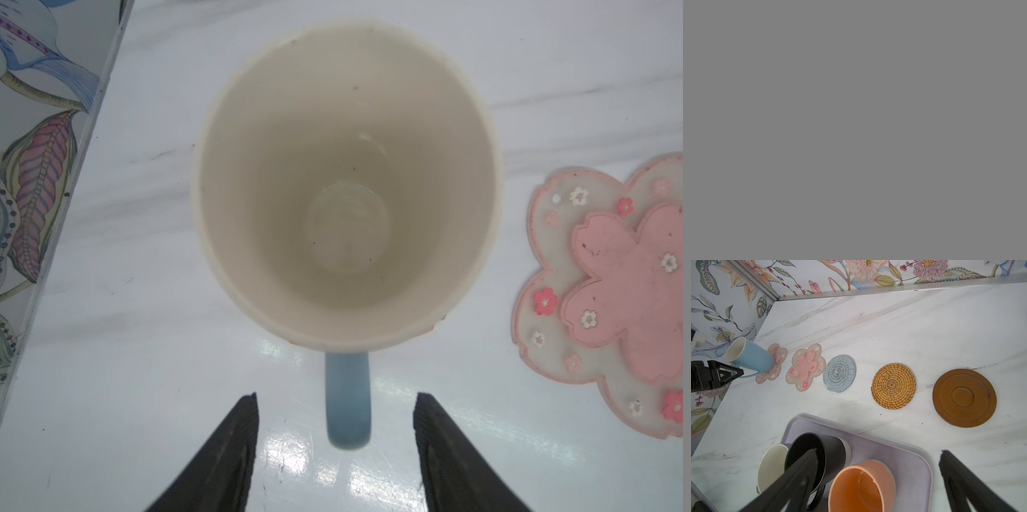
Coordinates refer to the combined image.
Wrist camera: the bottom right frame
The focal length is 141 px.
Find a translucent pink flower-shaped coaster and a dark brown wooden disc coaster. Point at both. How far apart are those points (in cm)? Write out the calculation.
Translucent pink flower-shaped coaster: pixel (777, 362), depth ≈ 51.5 cm
Dark brown wooden disc coaster: pixel (964, 398), depth ≈ 27.6 cm
Difference across the image ≈ 54.5 cm
Depth difference = 51.5 - 27.6 = 23.9 cm
Distance = sqrt(difference across the image^2 + depth difference^2) = sqrt(54.5^2 + 23.9^2) = 59.5 cm
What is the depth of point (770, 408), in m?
0.451
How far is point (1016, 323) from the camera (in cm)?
29.4
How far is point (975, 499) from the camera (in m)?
0.064
